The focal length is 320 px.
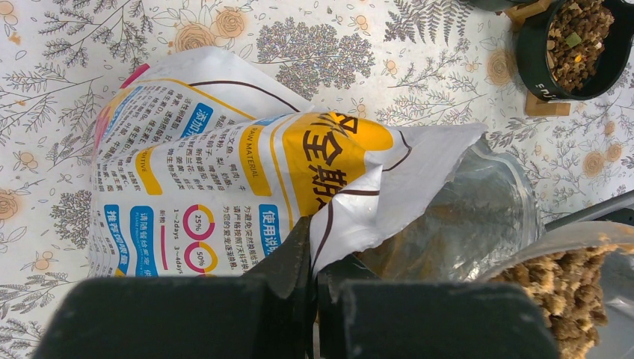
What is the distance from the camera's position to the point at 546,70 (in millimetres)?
365

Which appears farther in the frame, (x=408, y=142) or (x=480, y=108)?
(x=480, y=108)

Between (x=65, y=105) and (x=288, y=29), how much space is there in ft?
0.75

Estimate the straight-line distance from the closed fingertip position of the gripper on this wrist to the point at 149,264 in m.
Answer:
0.09

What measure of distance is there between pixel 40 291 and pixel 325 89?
36.2 cm

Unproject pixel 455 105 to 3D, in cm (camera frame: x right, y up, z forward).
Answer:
(17.2, 9.7, 40.1)

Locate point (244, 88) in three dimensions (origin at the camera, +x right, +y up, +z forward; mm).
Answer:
(-42, 54, 183)

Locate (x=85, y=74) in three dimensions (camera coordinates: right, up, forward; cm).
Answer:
(-22.1, 10.3, 30.2)

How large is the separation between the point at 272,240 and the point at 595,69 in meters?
0.49

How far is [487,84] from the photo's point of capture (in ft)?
1.34

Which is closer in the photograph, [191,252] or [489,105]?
[191,252]

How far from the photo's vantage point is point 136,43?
0.31 metres

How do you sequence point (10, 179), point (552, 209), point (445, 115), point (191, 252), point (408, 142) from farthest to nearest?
1. point (552, 209)
2. point (445, 115)
3. point (10, 179)
4. point (191, 252)
5. point (408, 142)

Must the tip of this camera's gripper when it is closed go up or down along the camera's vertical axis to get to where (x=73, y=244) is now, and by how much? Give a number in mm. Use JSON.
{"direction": "down", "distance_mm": 44}

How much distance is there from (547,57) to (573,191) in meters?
0.22

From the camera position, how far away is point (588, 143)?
0.46 meters

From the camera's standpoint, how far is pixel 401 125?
1.273ft

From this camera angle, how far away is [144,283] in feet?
0.11

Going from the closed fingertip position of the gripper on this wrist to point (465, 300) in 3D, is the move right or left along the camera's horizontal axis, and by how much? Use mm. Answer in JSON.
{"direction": "right", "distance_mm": 17}

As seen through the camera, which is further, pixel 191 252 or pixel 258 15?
pixel 258 15

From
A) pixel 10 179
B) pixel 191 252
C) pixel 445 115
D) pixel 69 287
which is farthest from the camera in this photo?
pixel 445 115

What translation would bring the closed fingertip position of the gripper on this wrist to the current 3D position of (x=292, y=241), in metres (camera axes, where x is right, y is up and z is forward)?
(-0.007, -0.001, -0.041)

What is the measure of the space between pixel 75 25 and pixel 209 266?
0.29 meters

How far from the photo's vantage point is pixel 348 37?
35.6 centimetres

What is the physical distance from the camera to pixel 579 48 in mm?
385

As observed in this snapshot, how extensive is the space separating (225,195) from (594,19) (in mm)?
480

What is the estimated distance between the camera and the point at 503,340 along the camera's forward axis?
3.0 cm
